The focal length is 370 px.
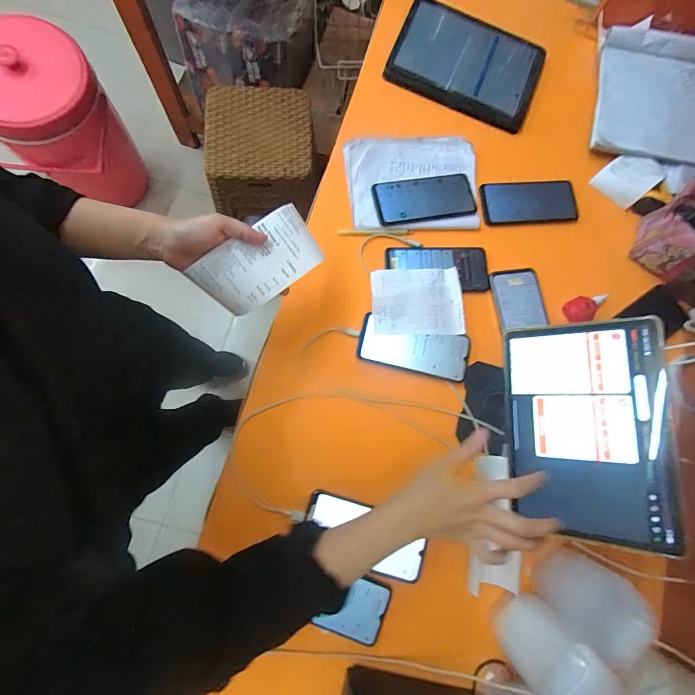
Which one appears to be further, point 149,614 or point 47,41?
point 47,41

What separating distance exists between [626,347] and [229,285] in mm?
465

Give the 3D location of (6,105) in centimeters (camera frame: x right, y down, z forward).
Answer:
(-91.2, -64.6, 98.1)

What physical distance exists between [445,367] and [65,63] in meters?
1.241

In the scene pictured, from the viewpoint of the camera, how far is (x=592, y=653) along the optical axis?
405 millimetres

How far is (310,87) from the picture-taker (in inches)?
44.08

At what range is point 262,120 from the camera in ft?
3.248

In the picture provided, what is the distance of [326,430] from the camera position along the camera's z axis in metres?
0.522

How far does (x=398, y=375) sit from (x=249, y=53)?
107.5cm

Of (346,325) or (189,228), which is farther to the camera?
(346,325)

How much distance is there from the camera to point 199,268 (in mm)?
403

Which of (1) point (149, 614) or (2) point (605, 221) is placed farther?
(2) point (605, 221)

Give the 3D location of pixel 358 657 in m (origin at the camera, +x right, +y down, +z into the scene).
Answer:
(0.014, 0.404, 0.479)

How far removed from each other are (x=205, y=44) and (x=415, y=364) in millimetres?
1117

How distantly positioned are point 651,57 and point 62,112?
1.396m

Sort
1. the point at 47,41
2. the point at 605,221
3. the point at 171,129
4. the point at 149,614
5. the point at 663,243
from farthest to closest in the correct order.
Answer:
the point at 171,129 > the point at 47,41 > the point at 605,221 > the point at 663,243 > the point at 149,614

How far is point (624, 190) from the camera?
0.635m

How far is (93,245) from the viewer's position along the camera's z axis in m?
0.384

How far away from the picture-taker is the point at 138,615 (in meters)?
0.336

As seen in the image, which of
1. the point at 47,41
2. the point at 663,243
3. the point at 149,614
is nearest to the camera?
the point at 149,614

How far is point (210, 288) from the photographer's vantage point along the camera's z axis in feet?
1.384

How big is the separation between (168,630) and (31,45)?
1347 mm

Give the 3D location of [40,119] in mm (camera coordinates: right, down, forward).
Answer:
(-865, -642, 1035)
